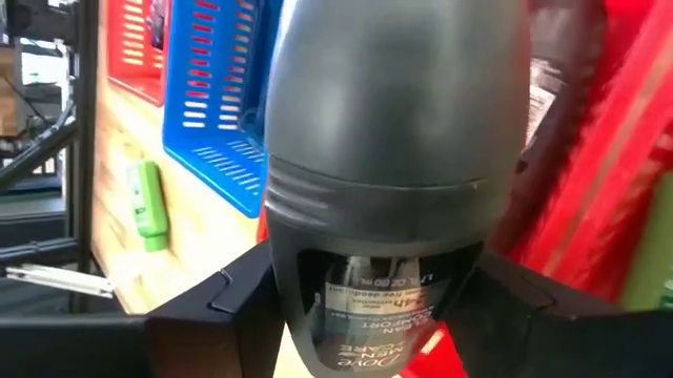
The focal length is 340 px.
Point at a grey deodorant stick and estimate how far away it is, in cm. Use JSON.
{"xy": [394, 180], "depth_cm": 5.8}
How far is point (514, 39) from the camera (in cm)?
5.6
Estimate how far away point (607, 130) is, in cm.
7.7
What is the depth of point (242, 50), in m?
0.24
